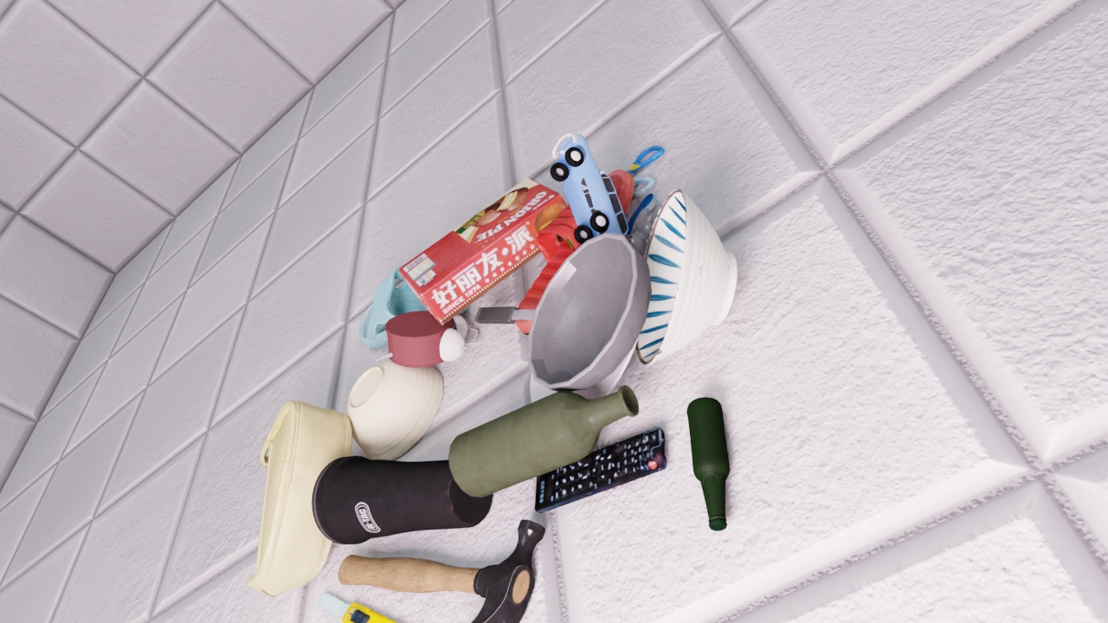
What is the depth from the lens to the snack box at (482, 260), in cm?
110.9
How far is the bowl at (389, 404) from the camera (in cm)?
108.8
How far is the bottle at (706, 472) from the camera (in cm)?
69.3
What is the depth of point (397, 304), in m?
1.199
